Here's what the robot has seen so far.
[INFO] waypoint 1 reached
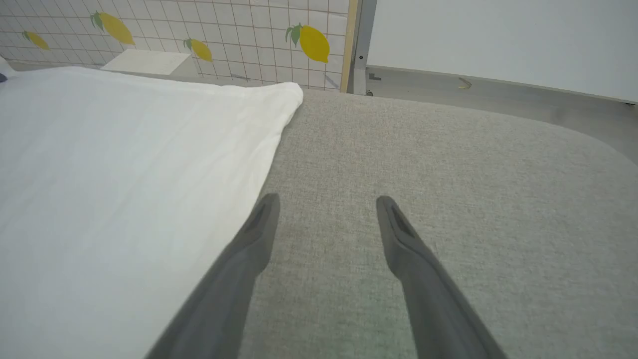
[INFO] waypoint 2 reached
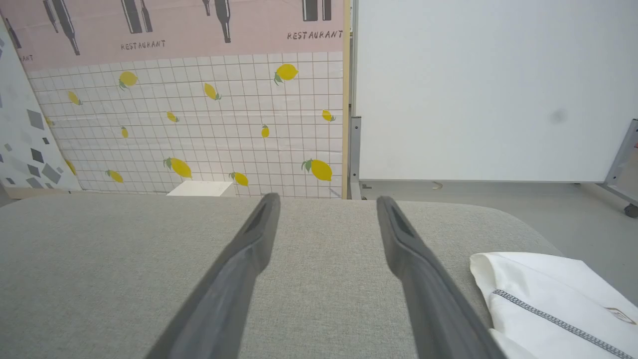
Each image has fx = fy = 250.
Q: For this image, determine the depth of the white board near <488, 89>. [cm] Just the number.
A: 92.0
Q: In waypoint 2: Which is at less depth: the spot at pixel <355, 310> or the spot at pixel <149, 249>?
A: spot at pixel <355, 310>
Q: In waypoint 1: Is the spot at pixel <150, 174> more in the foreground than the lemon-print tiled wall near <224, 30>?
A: Yes.
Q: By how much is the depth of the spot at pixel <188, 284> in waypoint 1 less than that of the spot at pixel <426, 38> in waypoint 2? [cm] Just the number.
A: 74.7
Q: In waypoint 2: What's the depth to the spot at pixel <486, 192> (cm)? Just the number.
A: 114.0
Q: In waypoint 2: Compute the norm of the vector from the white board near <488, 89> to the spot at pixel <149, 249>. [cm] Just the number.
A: 113.8
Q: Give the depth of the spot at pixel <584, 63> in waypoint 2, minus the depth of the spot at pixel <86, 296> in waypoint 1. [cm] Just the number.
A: 73.4
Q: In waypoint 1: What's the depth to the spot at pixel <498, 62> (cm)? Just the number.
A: 77.8
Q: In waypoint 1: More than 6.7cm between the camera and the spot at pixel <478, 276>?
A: Yes.
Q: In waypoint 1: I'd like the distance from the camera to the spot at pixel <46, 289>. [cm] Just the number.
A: 11.1
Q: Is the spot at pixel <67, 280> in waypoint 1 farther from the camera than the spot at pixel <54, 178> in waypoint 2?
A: No.
